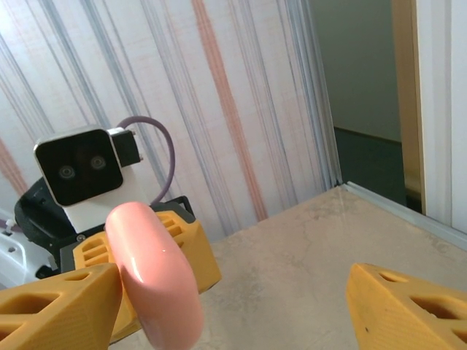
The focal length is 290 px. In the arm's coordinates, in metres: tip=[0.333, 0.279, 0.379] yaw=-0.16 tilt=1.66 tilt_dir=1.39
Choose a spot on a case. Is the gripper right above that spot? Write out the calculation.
Case: pixel (157, 277)
Going straight down, the gripper lands: below the picture
Offset right in the picture: about -0.021 m
Offset up in the picture: about -0.005 m (measured in the arm's xy plane; from this camera angle, the point appears above the landing spot)
Picture right, in the arm's axes = (cos(yaw), sin(yaw)) = (cos(-0.16), sin(-0.16)) = (0.987, -0.159)
Picture up, in the arm's axes = (-sin(yaw), cos(yaw)) = (0.159, 0.987)
Move = offset right * picture right + offset up * picture up = -0.021 * (0.987, -0.159) + (-0.005) * (0.159, 0.987) = (-0.022, -0.002) m
Goal = tip + move = (0.333, 0.279) + (-0.022, -0.002) = (0.311, 0.277) m
Distance to move = sqrt((-0.022)^2 + (-0.002)^2) = 0.022 m
Lined up (within 0.02 m)? 0.022 >= 0.02, so no
